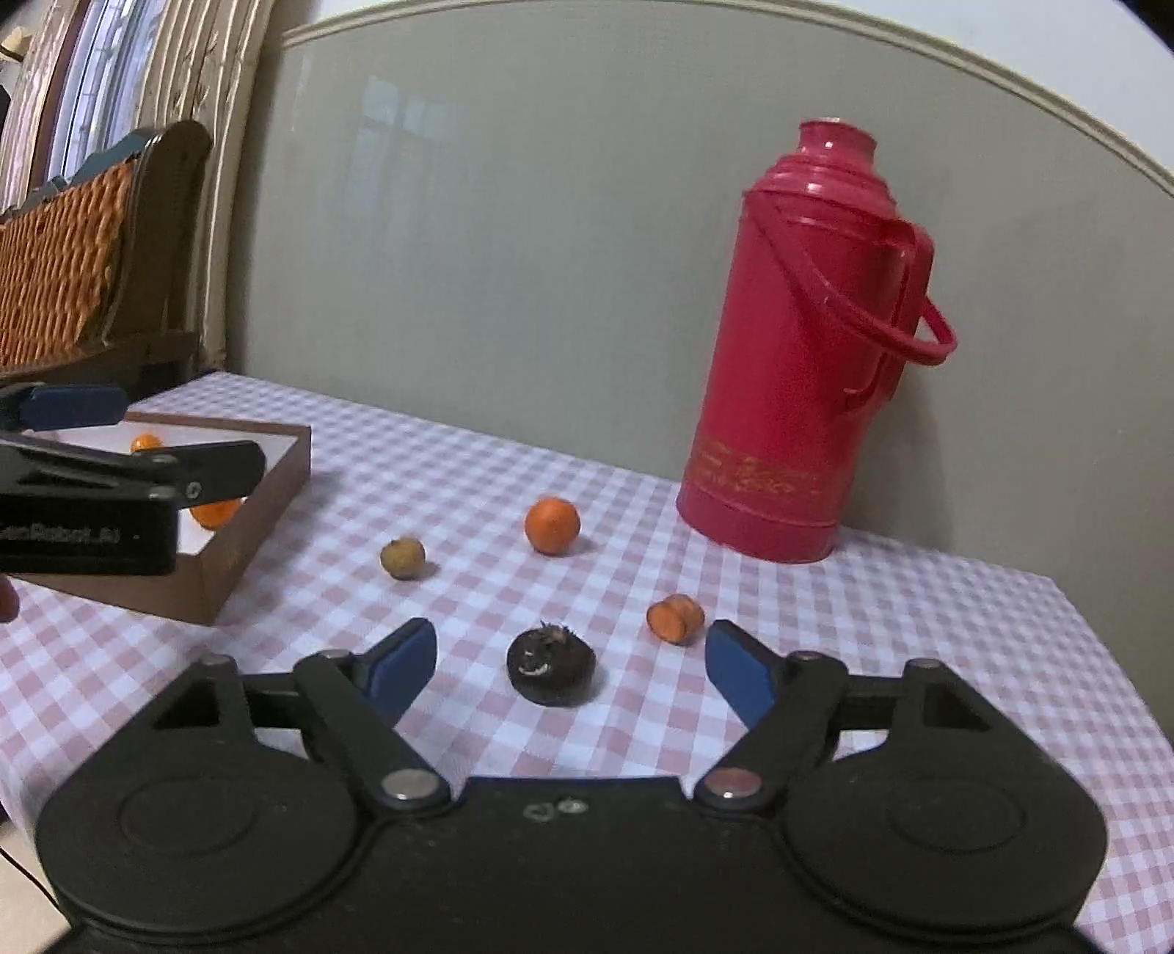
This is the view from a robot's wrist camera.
> If you covered the right half of this photo with your hand, would most of the tall red thermos jug still be visible?
no
> If the image were flipped horizontally, which would be further left, the small orange fruit at pixel (x=552, y=521) or the tall red thermos jug?
the tall red thermos jug
